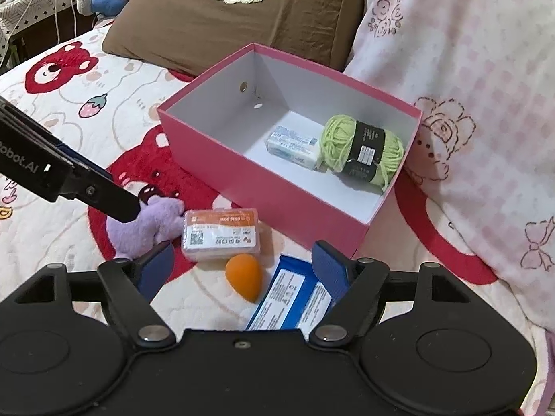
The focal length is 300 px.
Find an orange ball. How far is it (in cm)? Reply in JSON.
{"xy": [243, 273], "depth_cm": 30.8}
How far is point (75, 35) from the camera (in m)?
1.096
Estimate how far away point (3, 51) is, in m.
0.891
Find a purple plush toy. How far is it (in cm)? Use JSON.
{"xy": [158, 222], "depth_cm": 34.7}
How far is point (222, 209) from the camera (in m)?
0.356
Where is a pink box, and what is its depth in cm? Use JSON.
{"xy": [219, 121], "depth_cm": 47.0}
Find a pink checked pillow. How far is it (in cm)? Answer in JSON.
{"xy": [460, 33], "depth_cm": 26.1}
